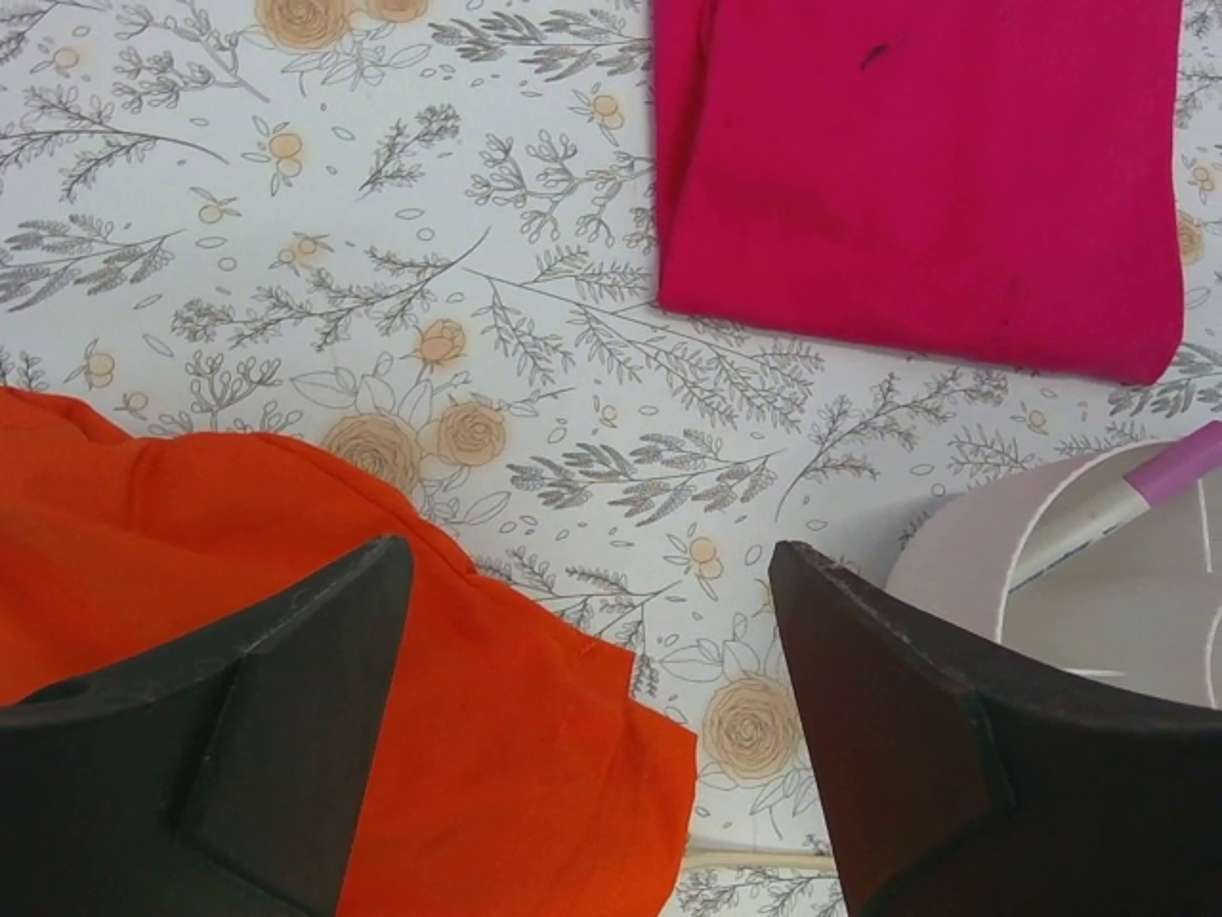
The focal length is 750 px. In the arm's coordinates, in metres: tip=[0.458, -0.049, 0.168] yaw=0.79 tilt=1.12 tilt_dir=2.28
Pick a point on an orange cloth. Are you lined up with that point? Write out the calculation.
Orange cloth: at (531, 791)
Going straight down, the gripper lands at: (534, 596)
Gap right in the picture ≈ -0.002 m
Gap up in the picture ≈ -0.063 m
Picture right, in the arm's axes = (cos(yaw), sin(yaw)) = (cos(0.79), sin(0.79)) = (0.704, 0.710)
Picture up, in the arm's axes = (-sin(yaw), cos(yaw)) = (-0.710, 0.704)
Move = gap right × picture right + gap up × picture up = -0.002 × (0.704, 0.710) + (-0.063) × (-0.710, 0.704) = (0.043, -0.046) m
New position = tip + move = (0.458, -0.049) + (0.043, -0.046) = (0.501, -0.095) m
Distance to move = √(0.043² + (-0.046)²) = 0.063 m
Lined up (within 0.02 m)? 0.063 ≥ 0.02, so no
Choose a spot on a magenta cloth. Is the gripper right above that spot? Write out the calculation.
Magenta cloth: at (927, 176)
Going straight down, the gripper lands at: (534, 596)
Gap right in the picture ≈ 0.168 m
Gap up in the picture ≈ 0.183 m
Picture right, in the arm's axes = (cos(yaw), sin(yaw)) = (cos(0.79), sin(0.79)) = (0.704, 0.710)
Picture up, in the arm's axes = (-sin(yaw), cos(yaw)) = (-0.710, 0.704)
Move = gap right × picture right + gap up × picture up = 0.168 × (0.704, 0.710) + 0.183 × (-0.710, 0.704) = (-0.012, 0.248) m
New position = tip + move = (0.458, -0.049) + (-0.012, 0.248) = (0.446, 0.199) m
Distance to move = √((-0.012)² + 0.248²) = 0.248 m
Lined up (within 0.02 m)? 0.248 ≥ 0.02, so no
